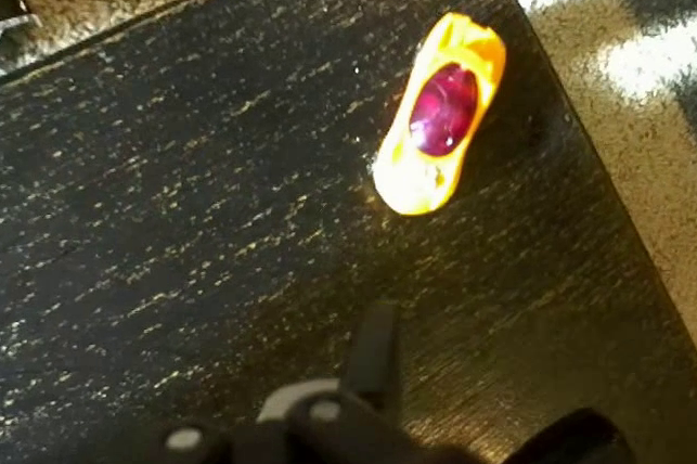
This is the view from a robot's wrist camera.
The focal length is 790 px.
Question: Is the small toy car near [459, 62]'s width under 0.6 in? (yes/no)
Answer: no

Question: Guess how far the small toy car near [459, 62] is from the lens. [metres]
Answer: 0.283

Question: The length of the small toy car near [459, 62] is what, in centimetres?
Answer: 7.4

